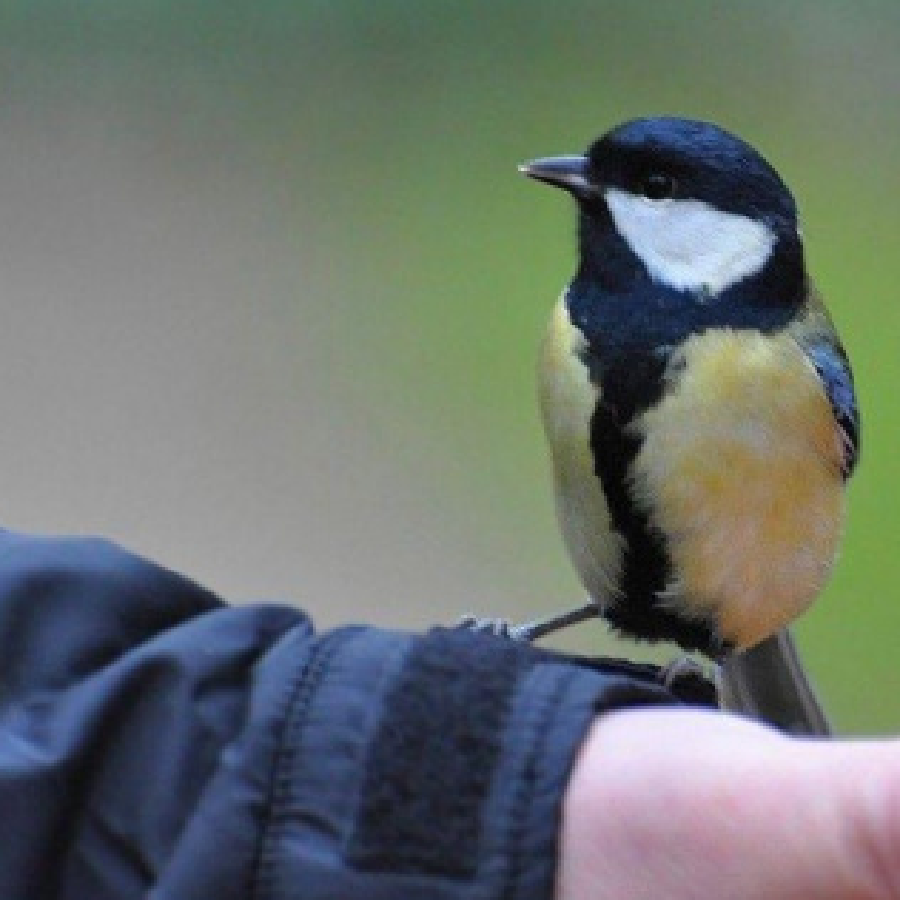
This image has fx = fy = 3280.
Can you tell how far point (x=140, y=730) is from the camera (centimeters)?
46.7 centimeters
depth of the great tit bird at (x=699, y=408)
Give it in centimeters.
50.9 centimeters
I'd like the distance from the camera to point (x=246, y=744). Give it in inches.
17.7 inches
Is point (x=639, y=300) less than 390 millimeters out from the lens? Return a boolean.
False
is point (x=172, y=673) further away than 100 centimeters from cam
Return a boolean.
False
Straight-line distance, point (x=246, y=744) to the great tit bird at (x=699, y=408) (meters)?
0.097 meters
